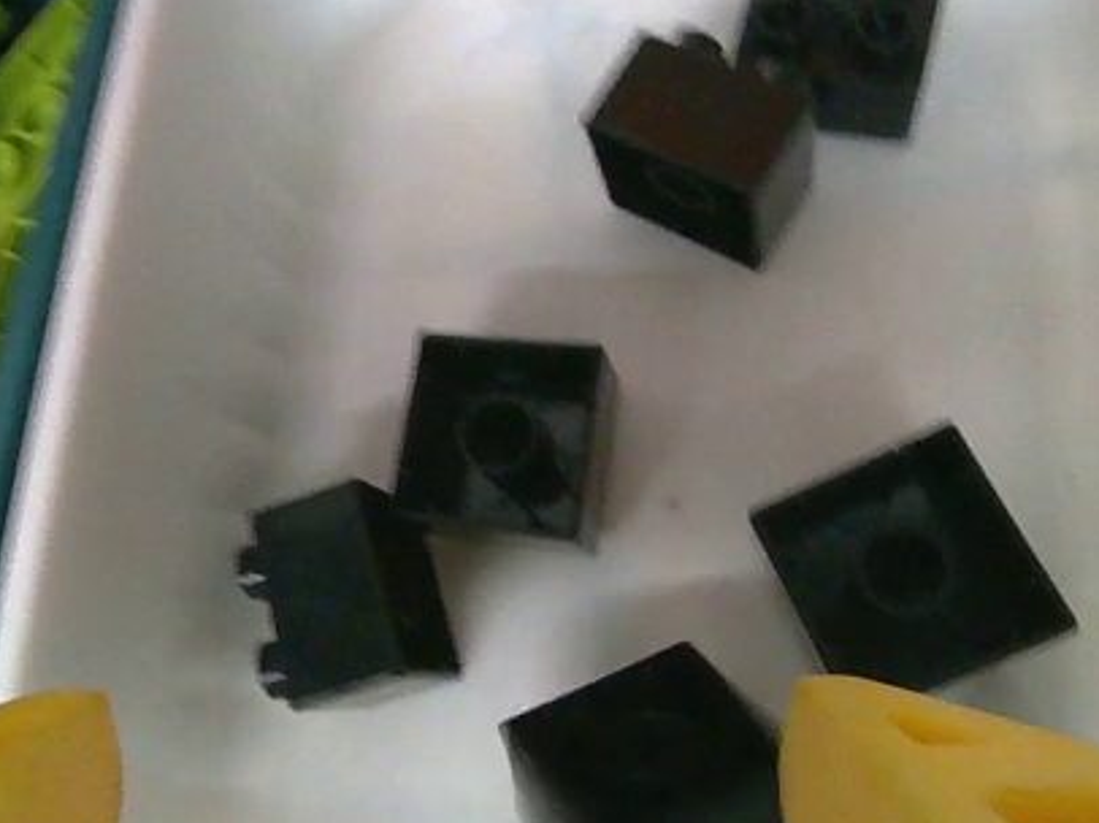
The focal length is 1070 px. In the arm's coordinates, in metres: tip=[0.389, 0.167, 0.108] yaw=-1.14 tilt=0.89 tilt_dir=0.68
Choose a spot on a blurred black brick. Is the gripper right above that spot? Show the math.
Blurred black brick: pixel (653, 797)
Spot straight below the gripper: (563, 753)
Offset right in the image ≈ 0.012 m
Offset up in the image ≈ -0.005 m
Image right, in the arm's axes = (cos(yaw), sin(yaw)) = (cos(-1.14), sin(-1.14)) = (0.418, -0.909)
Image up, in the arm's axes = (-sin(yaw), cos(yaw)) = (0.909, 0.418)
Move = offset right × image right + offset up × image up = 0.012 × (0.418, -0.909) + (-0.005) × (0.909, 0.418) = (0.000, -0.013) m
New position = tip + move = (0.389, 0.167) + (0.000, -0.013) = (0.389, 0.154) m
Distance to move = √(0.000² + (-0.013)²) = 0.013 m
Lined up (within 0.02 m)? 0.013 < 0.02, so yes
